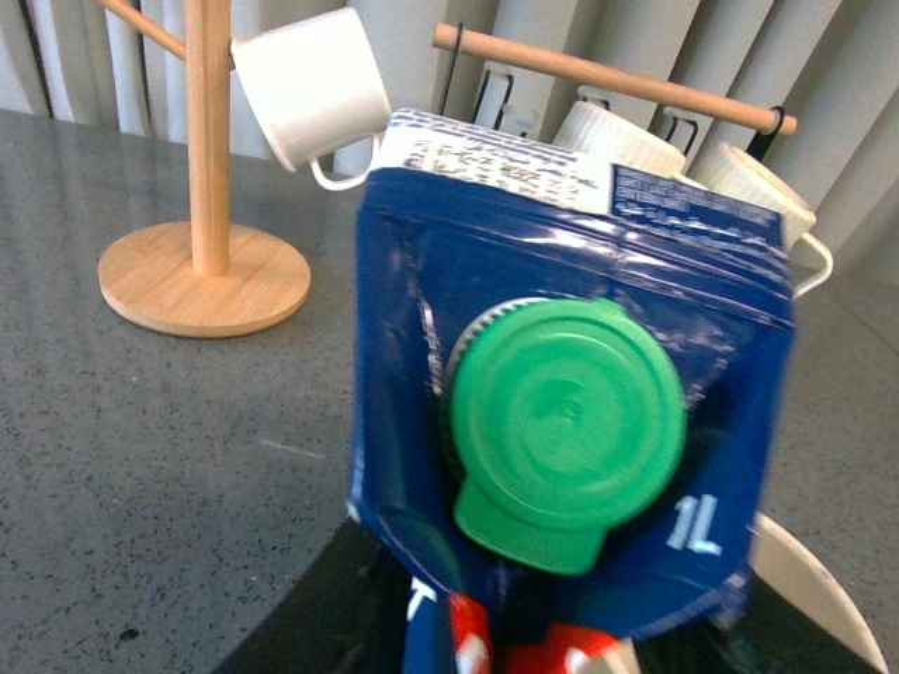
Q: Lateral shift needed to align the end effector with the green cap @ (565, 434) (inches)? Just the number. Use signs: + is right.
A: 0.2
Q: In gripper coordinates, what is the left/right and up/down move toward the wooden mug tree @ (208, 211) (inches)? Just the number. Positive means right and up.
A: [-6.0, -1.1]
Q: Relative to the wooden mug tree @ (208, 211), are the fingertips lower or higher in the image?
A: lower
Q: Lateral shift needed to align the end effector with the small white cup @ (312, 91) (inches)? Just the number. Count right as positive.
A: -3.1
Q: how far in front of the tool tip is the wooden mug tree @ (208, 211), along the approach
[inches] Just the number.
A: 9.9
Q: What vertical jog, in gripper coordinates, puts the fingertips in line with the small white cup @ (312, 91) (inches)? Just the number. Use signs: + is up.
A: 1.5
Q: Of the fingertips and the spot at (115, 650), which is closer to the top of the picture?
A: the fingertips
